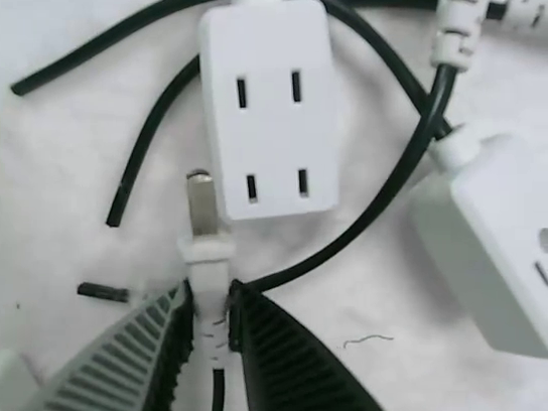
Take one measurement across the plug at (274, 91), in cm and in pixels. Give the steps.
Real size ≈ 2.9 cm
Edges: (204, 98), (333, 87)
Apparent size = sqrt((333 - 204)^2 + (98 - 87)^2) = 129 px
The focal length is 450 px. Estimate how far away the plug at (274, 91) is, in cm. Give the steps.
Depth = focal length * real size / apparent size = 450 * 2.9 / 129 = 10.1 cm
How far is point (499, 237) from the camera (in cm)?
9.9
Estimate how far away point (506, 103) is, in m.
0.12
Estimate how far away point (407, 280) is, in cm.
13.0
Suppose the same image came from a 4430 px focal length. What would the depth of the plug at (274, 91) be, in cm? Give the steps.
Depth = focal length * real size / apparent size = 4430 * 2.9 / 129 = 99.6 cm
